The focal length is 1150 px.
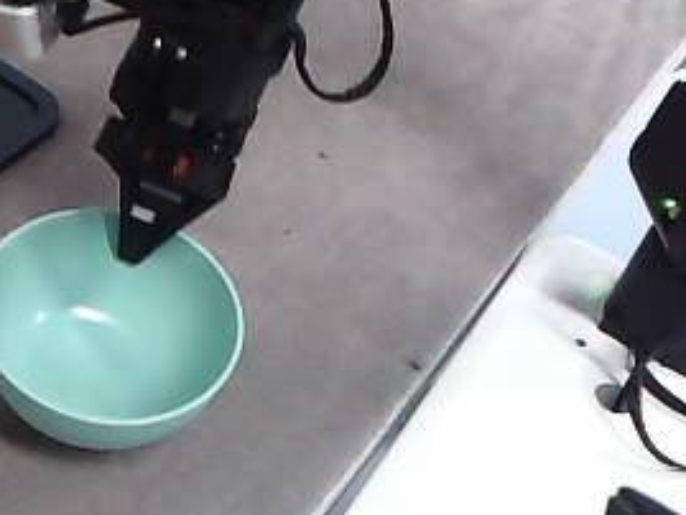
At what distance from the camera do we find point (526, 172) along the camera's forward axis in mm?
756

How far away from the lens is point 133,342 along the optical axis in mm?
556

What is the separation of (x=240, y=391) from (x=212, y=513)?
0.236 feet

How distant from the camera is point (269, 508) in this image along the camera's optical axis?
0.533m

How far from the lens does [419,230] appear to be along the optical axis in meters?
0.691

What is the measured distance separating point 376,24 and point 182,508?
42.6 centimetres

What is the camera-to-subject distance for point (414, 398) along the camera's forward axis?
1.987 feet

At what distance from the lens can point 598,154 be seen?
791 mm

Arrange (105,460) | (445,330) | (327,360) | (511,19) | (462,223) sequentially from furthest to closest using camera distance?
1. (511,19)
2. (462,223)
3. (445,330)
4. (327,360)
5. (105,460)

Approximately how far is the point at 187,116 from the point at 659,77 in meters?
0.504

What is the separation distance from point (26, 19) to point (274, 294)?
0.783 feet

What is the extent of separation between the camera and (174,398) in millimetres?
528

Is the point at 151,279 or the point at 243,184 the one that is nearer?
the point at 151,279

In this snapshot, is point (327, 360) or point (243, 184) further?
point (243, 184)

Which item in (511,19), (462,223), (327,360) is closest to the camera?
(327,360)

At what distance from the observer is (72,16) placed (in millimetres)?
454

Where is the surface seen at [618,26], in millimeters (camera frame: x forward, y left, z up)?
(907, -204, 173)

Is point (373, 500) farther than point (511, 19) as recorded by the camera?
No

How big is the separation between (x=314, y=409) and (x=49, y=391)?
0.435 feet

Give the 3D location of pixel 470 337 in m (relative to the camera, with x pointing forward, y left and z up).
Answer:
(0.650, -0.069, -0.044)

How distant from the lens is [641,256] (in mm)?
647

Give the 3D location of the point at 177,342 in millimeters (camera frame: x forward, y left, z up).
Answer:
(550, 79, -41)

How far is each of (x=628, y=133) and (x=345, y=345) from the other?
1.032ft
